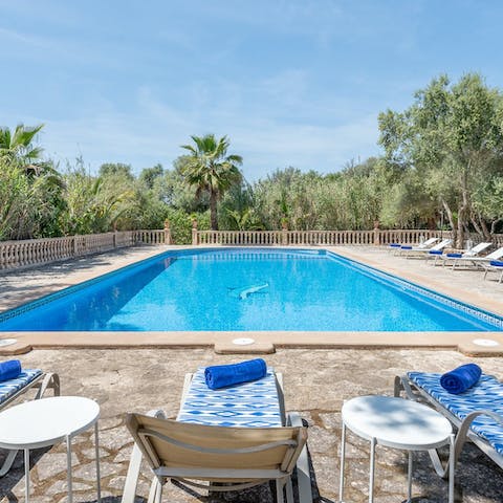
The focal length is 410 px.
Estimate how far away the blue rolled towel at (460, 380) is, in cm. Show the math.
Edge pixels: (442, 388), (481, 369)
Actual size ≈ 30.6 cm
Size in the image = √((481 − 442)² + (388 − 369)²) = 43 px
Distance = focal length × actual size / size in the image = 410 × 30.6 / 43 = 291.8 cm
